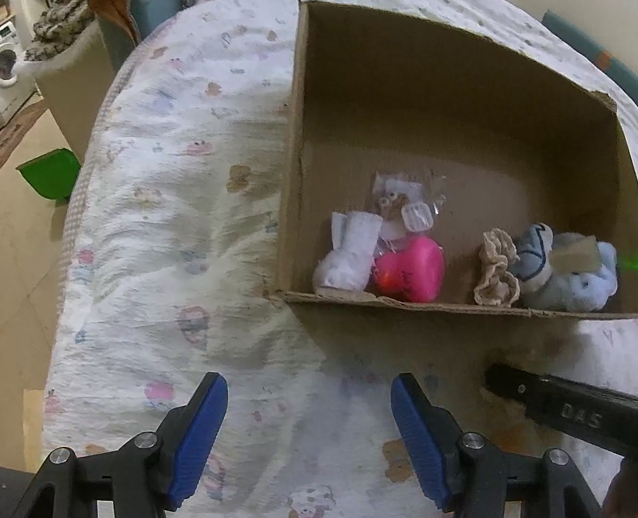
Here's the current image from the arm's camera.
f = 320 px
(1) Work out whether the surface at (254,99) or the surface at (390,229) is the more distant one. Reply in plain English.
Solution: Comparing how far the surface at (254,99) and the surface at (390,229) are from the camera, the farther is the surface at (254,99).
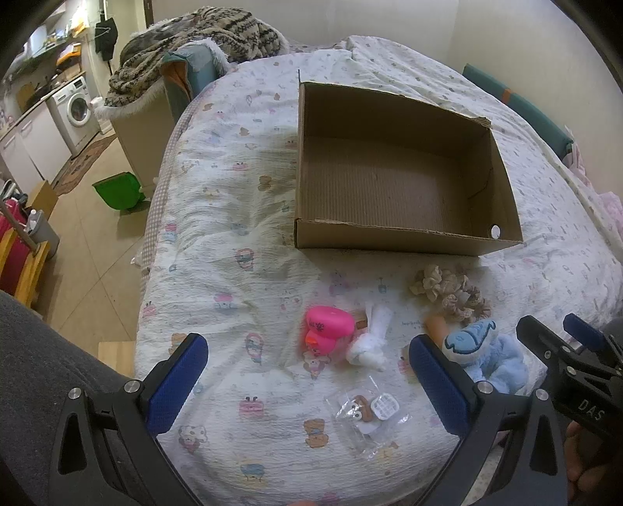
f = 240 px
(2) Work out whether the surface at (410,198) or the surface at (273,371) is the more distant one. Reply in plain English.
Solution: Comparing how far the surface at (410,198) and the surface at (273,371) are from the camera, the farther is the surface at (410,198).
